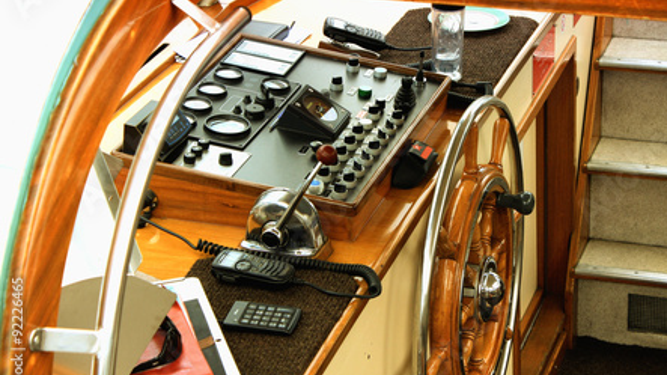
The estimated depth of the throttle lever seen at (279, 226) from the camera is 228.3 centimeters.
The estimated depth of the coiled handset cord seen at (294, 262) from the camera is 231.9 centimeters.
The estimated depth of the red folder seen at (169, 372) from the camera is 190.8 centimeters.
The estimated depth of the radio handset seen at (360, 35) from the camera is 301.0 centimeters.
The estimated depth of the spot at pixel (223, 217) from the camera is 245.2 centimeters.
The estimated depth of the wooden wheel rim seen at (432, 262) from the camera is 254.3 centimeters.
